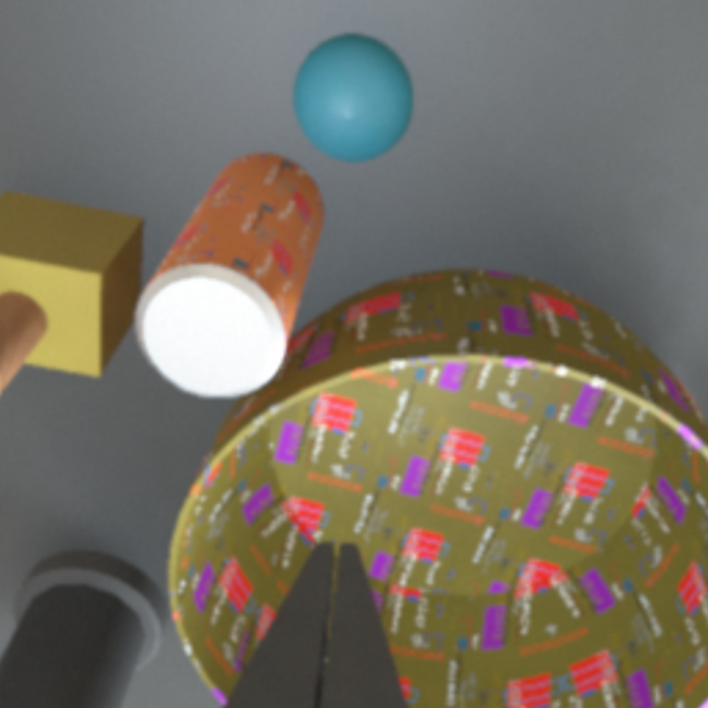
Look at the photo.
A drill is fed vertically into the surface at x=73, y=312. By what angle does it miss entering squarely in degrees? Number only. 0
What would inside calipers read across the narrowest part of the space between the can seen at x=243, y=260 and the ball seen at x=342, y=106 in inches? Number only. 0.8
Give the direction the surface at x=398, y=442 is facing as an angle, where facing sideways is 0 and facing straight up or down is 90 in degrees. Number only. 90
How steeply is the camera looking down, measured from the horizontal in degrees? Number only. 61
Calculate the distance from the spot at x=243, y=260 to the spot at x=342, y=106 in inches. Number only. 3.3
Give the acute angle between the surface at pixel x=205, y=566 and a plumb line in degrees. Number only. 4
